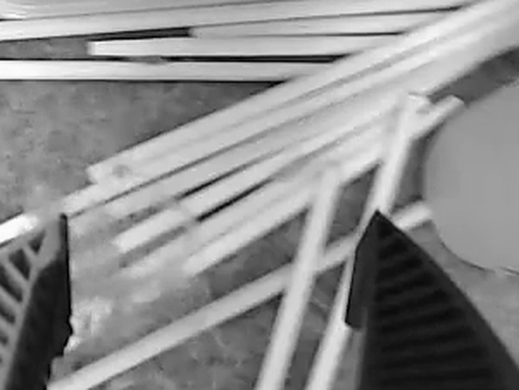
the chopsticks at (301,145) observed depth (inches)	8.3
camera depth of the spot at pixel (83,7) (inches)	8.2
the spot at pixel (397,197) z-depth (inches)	8.7
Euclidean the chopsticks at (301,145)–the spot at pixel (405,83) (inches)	1.3
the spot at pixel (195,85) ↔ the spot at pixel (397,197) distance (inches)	2.5
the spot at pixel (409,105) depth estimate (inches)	8.5
